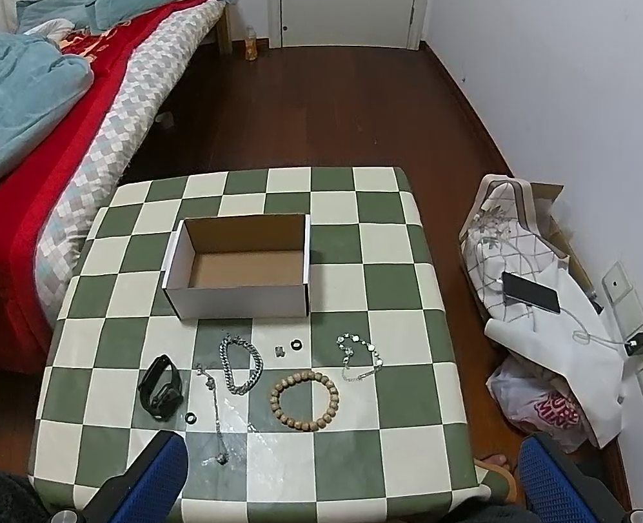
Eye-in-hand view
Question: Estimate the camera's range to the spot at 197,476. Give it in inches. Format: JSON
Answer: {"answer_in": 14.8}

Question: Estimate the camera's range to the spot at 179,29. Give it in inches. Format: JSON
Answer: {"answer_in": 50.3}

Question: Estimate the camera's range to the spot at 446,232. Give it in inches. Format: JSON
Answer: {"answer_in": 48.2}

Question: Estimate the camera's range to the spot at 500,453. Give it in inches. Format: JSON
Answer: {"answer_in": 30.3}

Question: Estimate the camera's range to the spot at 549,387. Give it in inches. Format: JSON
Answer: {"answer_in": 28.0}

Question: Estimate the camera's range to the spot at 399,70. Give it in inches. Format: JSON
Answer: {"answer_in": 79.6}

